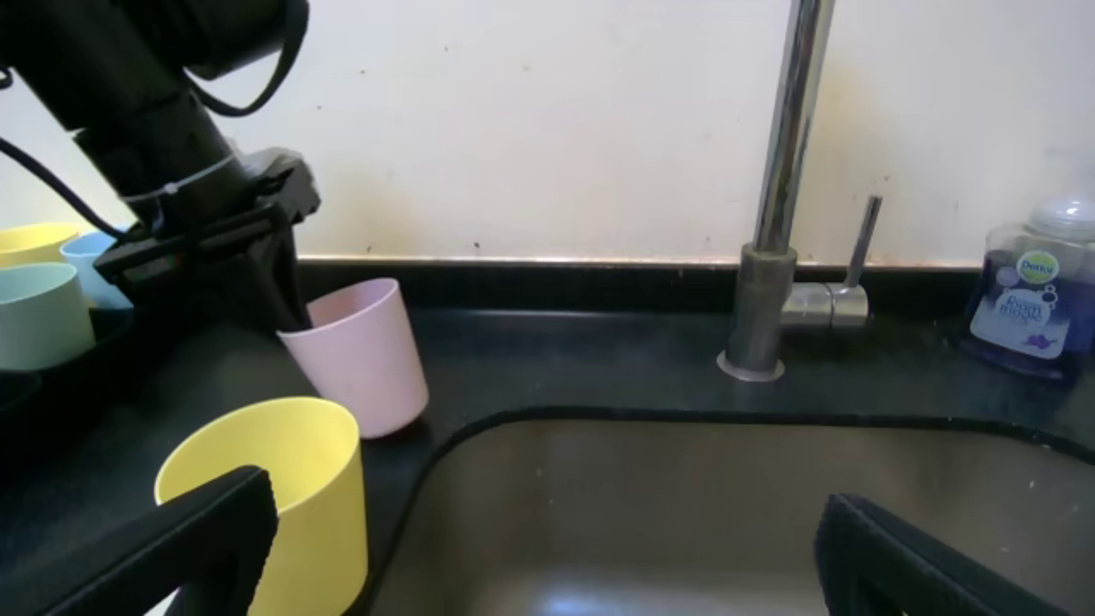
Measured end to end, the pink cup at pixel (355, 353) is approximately 9.3 cm.
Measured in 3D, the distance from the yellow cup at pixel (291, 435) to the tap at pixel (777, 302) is 31.1 cm.
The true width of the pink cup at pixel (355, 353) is 6.1 cm.
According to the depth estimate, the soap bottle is 39.3 cm from the camera.
